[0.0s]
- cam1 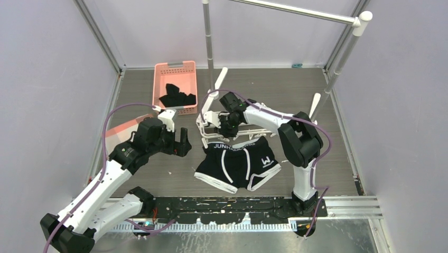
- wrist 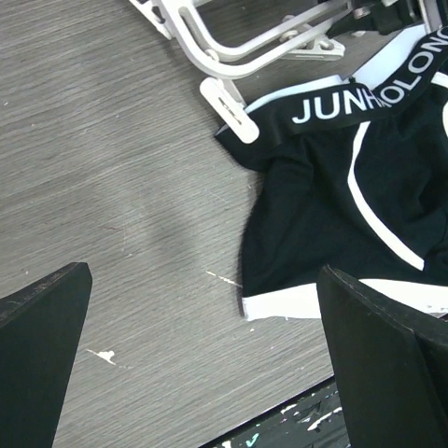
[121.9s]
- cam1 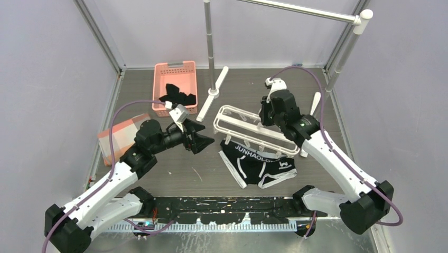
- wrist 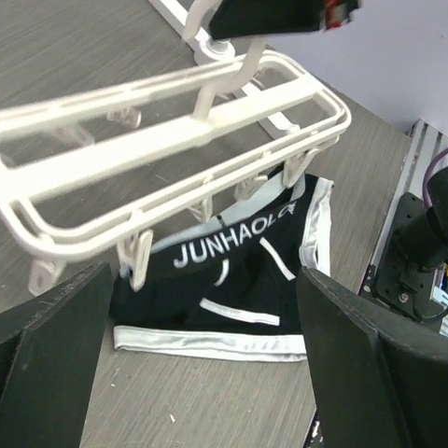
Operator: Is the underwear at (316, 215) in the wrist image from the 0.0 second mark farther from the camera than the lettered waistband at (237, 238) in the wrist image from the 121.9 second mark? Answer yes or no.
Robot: no
